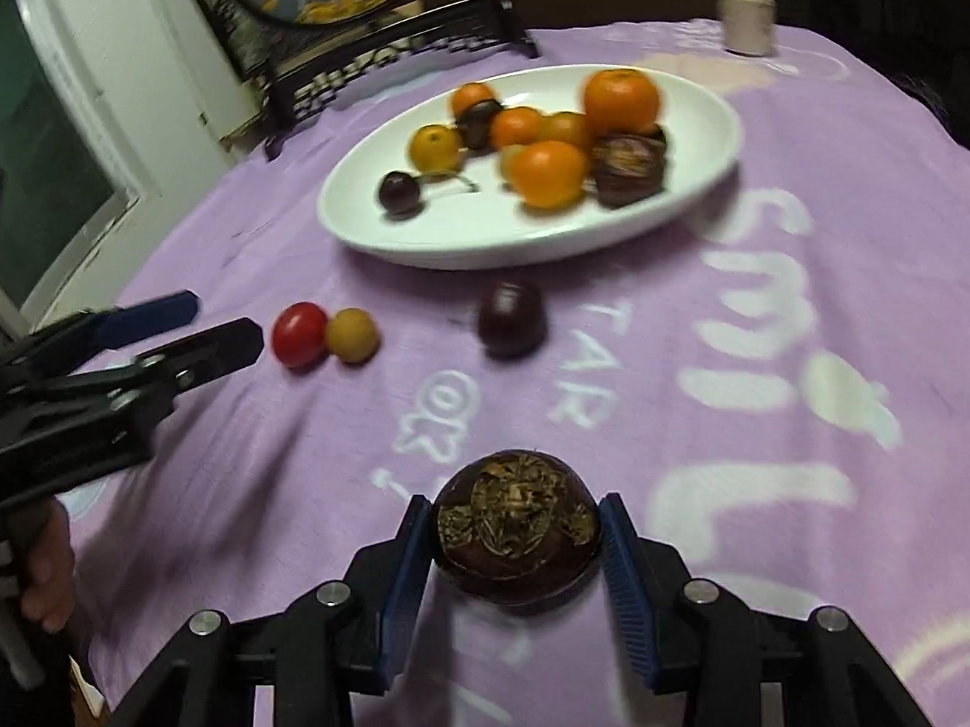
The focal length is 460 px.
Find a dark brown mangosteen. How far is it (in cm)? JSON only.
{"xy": [515, 527], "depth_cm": 10.2}
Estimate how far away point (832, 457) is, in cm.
12.0
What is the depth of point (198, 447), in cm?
19.1
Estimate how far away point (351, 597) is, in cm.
7.4
